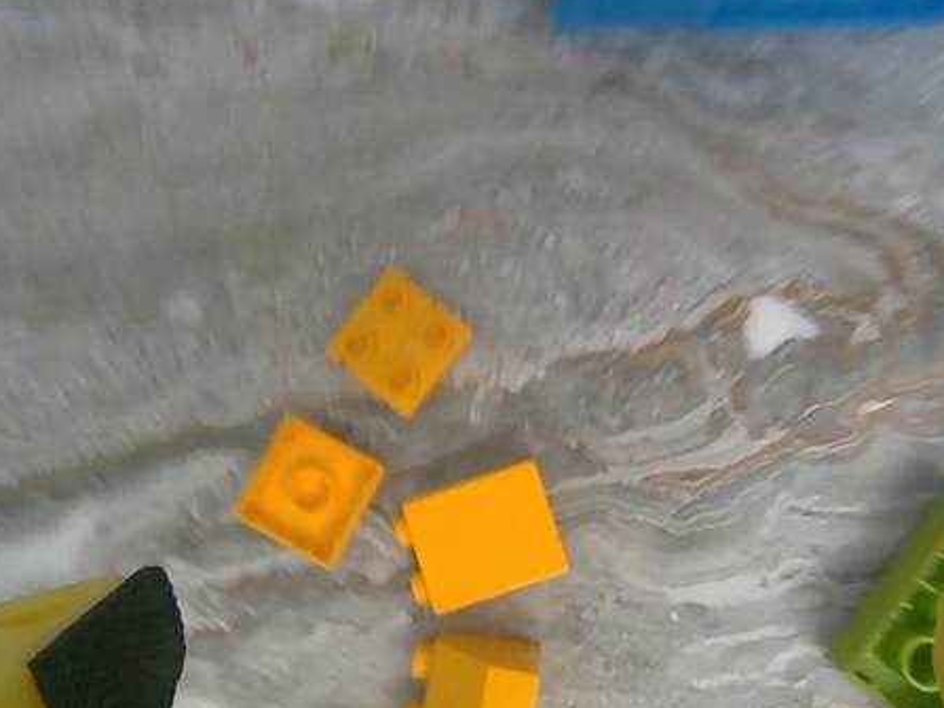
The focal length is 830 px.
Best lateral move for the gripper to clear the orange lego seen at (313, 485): right.
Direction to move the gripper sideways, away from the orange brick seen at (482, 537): right.
